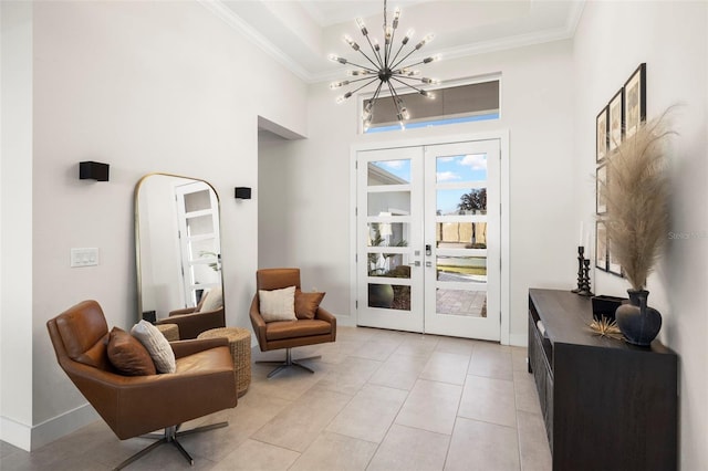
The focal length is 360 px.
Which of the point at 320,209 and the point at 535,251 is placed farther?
the point at 320,209

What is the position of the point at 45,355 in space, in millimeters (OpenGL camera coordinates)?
(-1965, -766, -2283)

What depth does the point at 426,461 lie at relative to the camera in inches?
83.0

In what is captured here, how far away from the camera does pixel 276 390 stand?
3070 mm

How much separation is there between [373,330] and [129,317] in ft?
9.75

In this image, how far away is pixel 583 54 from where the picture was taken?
11.5 ft

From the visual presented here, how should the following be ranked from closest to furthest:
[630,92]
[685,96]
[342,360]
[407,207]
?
[685,96] < [630,92] < [342,360] < [407,207]

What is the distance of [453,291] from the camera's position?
453cm

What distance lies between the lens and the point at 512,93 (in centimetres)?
424

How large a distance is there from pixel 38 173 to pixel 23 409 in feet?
4.88

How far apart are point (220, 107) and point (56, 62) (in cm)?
150

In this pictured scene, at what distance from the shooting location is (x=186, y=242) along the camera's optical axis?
3.29 meters

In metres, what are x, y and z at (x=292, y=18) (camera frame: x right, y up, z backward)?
(-0.69, 2.45, -4.04)

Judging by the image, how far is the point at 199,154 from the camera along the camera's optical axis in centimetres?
346

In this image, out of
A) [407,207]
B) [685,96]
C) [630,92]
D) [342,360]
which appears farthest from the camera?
[407,207]

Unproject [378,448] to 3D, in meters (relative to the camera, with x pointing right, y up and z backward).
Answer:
(0.16, -1.33, -2.24)

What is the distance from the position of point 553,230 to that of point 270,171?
3.96 m

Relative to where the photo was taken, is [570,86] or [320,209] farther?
[320,209]

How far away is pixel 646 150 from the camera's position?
164 cm

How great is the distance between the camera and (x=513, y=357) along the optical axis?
3.83 metres

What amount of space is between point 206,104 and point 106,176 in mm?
1363

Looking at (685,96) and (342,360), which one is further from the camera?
(342,360)

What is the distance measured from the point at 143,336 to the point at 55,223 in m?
0.96
